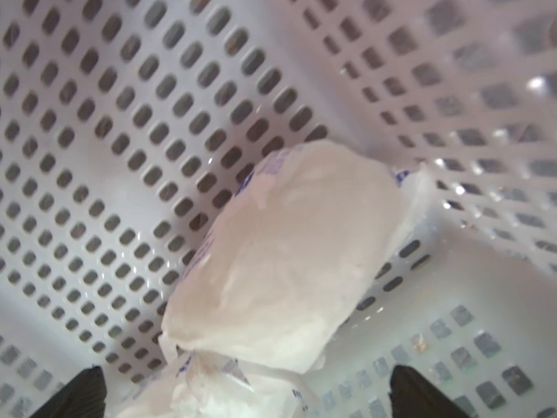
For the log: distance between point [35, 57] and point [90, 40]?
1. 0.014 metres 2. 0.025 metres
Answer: 2
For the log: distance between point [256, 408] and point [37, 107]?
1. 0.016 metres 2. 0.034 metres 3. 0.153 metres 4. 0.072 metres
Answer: 3
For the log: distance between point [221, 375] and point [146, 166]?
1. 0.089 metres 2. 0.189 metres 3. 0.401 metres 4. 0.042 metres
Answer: 1
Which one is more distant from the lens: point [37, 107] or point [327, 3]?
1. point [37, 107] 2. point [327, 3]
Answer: 1
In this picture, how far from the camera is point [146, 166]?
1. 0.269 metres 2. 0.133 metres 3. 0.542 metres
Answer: 2
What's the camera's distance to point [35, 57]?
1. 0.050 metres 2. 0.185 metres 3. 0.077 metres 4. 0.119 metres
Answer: 4
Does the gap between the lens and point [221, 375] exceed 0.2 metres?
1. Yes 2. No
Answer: 2
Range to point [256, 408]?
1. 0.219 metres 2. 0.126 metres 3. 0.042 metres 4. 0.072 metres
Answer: 2
